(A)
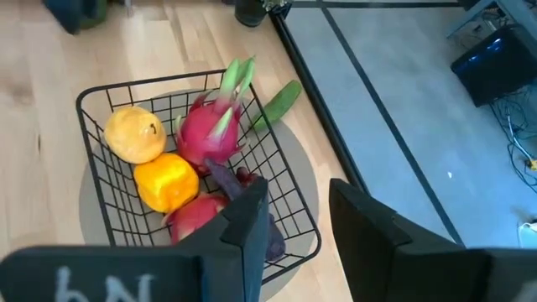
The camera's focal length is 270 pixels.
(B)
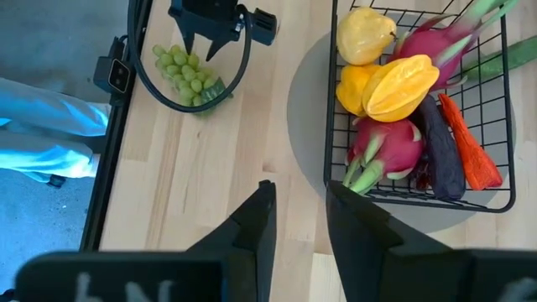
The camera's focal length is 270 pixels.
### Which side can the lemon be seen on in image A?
left

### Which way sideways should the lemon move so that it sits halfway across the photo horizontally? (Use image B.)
left

